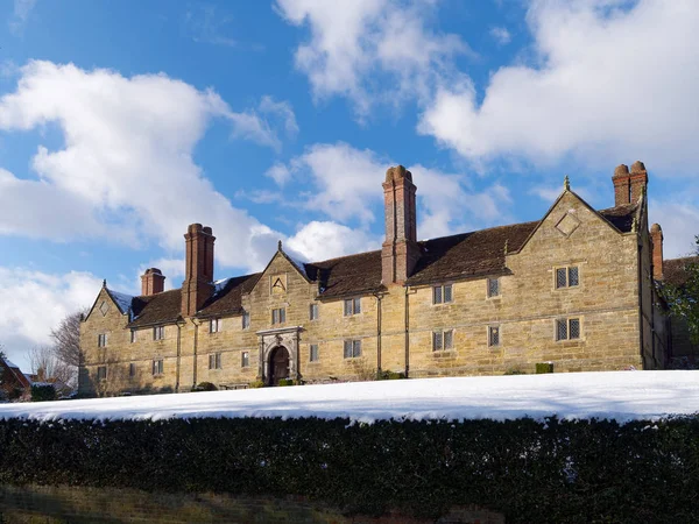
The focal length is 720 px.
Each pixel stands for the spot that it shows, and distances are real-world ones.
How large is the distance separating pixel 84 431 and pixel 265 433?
5.32m

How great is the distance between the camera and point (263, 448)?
1409cm

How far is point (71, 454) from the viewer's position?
1705cm

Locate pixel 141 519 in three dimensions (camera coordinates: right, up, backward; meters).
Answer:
(-4.61, -5.72, -15.95)

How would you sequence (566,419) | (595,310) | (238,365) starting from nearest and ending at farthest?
(566,419) < (595,310) < (238,365)

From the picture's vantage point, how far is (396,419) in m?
13.0

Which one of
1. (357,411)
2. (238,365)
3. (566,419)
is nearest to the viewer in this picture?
(566,419)

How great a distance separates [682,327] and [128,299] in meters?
36.0

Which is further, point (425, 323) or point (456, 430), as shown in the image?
point (425, 323)

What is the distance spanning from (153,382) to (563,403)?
3700 cm

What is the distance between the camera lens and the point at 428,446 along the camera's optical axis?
1248cm

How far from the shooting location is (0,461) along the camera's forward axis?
18469 millimetres

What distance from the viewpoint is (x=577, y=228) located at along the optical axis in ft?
108

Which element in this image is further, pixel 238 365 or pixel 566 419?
pixel 238 365

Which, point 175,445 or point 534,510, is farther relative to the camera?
point 175,445

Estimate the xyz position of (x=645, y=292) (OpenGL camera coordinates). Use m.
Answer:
(13.56, -1.41, -32.94)

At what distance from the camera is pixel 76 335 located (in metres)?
78.4

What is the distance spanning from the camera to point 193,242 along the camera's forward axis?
47.2m

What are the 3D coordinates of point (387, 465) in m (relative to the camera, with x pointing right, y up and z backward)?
(0.67, -3.61, -12.77)

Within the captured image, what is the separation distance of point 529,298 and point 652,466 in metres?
23.3

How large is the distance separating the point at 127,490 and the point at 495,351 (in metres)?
21.7

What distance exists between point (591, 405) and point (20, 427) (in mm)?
13703

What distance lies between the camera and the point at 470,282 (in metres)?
35.6
